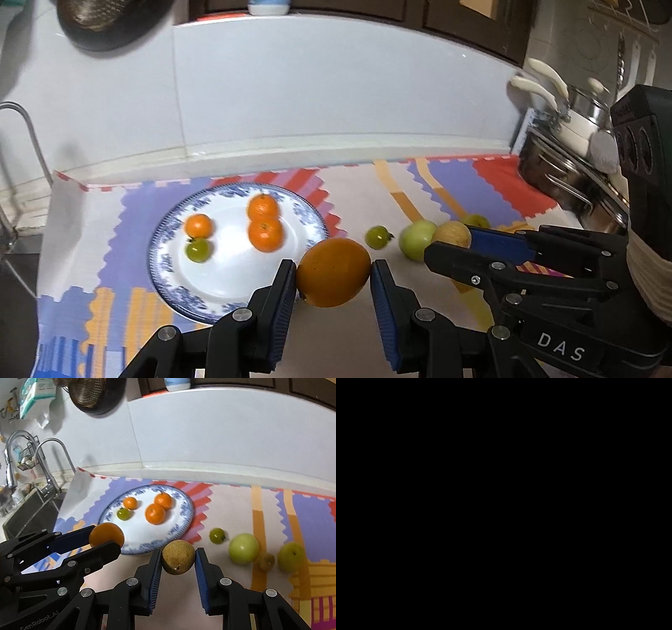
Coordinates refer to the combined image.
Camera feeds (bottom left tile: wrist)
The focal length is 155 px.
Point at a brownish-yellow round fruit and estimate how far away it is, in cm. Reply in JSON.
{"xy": [178, 557], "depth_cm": 10.9}
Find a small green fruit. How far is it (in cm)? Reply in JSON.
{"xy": [217, 536], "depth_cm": 25.1}
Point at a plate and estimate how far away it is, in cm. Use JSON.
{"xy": [187, 514], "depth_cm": 31.2}
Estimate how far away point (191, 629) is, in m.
0.160
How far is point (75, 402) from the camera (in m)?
0.297
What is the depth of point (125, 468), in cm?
46.3
